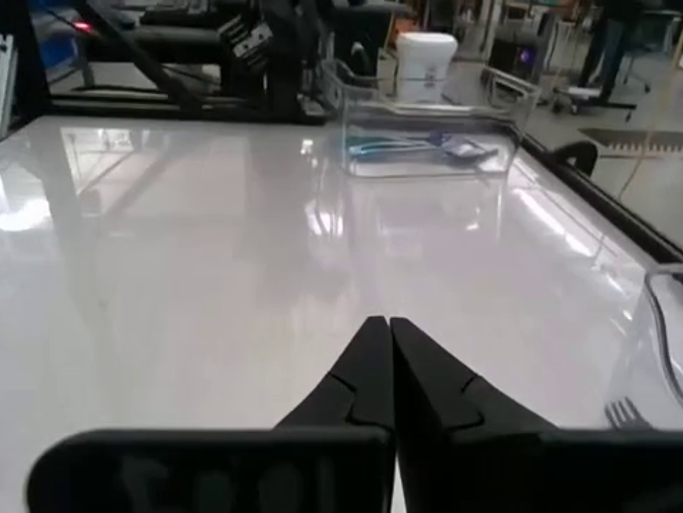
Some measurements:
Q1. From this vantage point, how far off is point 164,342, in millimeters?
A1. About 310 mm.

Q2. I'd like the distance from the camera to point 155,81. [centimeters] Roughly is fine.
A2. About 71 cm.

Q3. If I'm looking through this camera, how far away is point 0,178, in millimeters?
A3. About 515 mm.

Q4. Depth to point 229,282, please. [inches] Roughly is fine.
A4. About 15 in.

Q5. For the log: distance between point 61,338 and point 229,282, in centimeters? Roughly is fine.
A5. About 12 cm.

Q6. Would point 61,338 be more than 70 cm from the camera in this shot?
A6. No.

